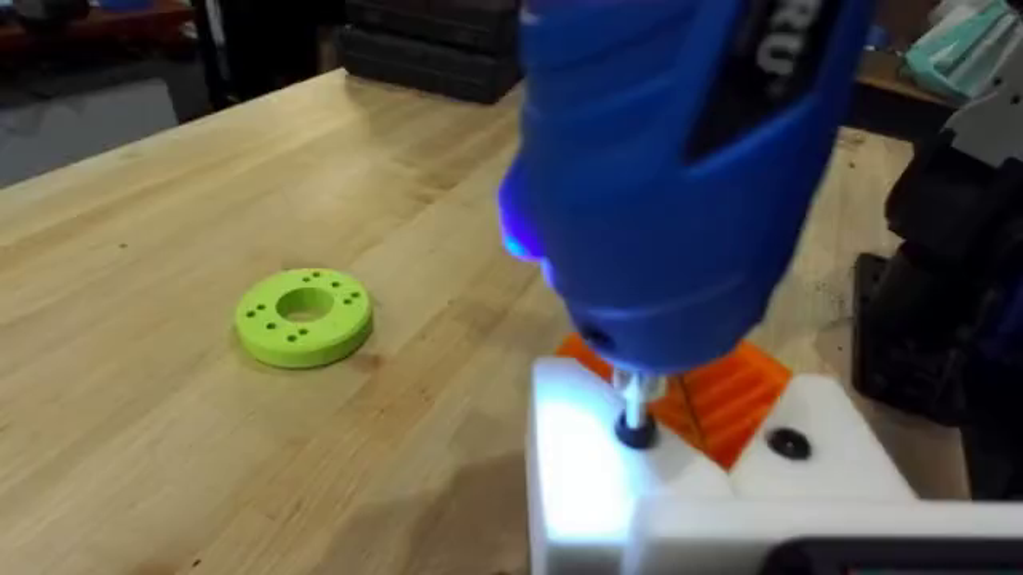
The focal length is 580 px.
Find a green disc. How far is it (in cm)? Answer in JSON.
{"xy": [304, 313], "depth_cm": 41.5}
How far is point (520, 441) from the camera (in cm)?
35.3
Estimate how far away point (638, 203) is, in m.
0.10
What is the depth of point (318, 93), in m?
0.76
